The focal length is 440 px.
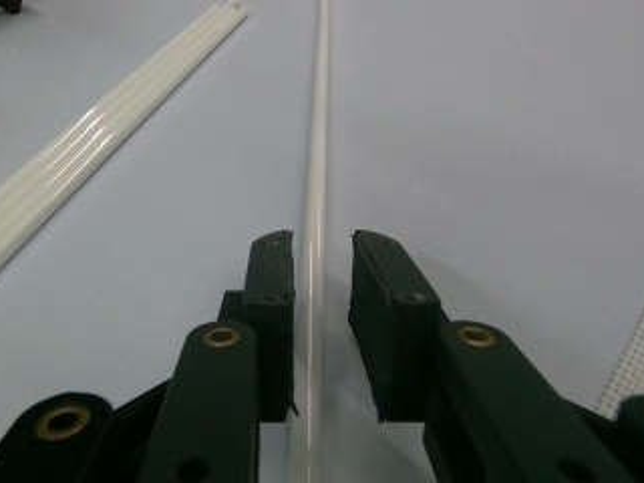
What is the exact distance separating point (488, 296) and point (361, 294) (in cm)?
4.4

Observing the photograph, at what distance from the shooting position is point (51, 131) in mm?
161

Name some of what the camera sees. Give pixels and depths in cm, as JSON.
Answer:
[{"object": "chopstick", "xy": [316, 202], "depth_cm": 13.5}]

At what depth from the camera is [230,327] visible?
7.0 cm

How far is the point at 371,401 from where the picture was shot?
10.5 cm

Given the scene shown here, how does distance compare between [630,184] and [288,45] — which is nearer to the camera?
[630,184]

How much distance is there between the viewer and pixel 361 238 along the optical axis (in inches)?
3.78

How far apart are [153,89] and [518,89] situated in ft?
0.429

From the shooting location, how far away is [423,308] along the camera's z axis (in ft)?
0.240

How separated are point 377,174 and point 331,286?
4.9 centimetres

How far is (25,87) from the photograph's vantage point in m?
0.175

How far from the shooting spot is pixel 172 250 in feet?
0.426

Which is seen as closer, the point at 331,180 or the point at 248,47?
the point at 331,180

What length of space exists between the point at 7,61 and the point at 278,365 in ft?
0.669

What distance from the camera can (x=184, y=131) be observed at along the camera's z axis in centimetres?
15.5

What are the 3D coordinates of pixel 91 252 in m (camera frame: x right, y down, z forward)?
(-0.073, 0.004, 0.131)

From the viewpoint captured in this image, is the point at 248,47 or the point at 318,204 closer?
the point at 318,204

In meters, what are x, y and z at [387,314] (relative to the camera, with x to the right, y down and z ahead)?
(0.011, 0.013, 0.076)
